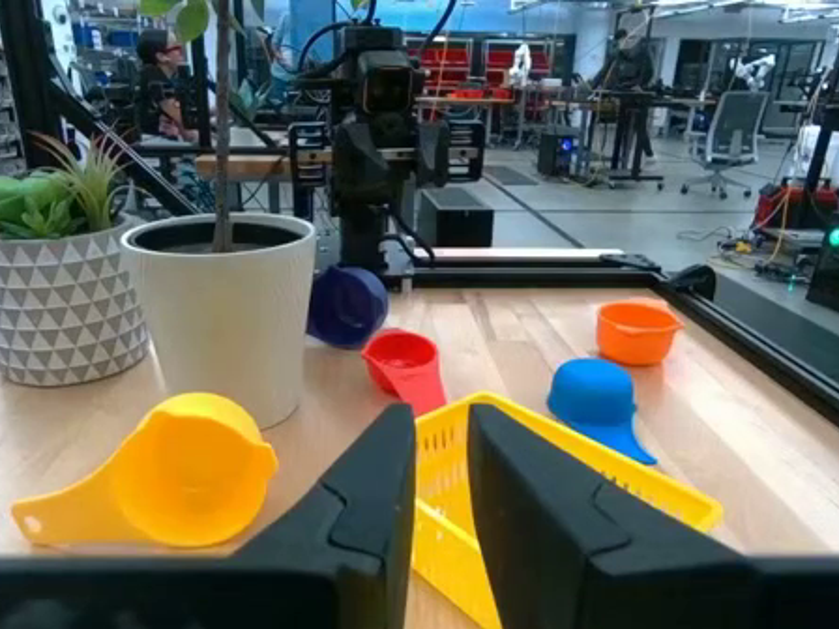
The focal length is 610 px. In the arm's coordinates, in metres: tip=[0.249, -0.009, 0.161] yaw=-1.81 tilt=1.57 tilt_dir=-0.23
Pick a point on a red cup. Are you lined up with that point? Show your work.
Red cup: pixel (405, 360)
Spot straight below the gripper: below the image
Error right in the image ≈ -0.003 m
Error up in the image ≈ 0.387 m
Image right, in the arm's axes = (cos(yaw), sin(yaw)) = (cos(-1.81), sin(-1.81)) = (-0.237, -0.972)
Image up, in the arm's axes = (-sin(yaw), cos(yaw)) = (0.972, -0.237)
Move = error right × image right + error up × image up = -0.003 × (-0.237, -0.972) + 0.387 × (0.972, -0.237) = (0.377, -0.089) m
Target = tip + move = (0.249, -0.009) + (0.377, -0.089) = (0.626, -0.098) m
Length of the move = √(0.377² + (-0.089)²) = 0.387 m
Lined up (within 0.02 m)? 0.387 ≥ 0.02, so no
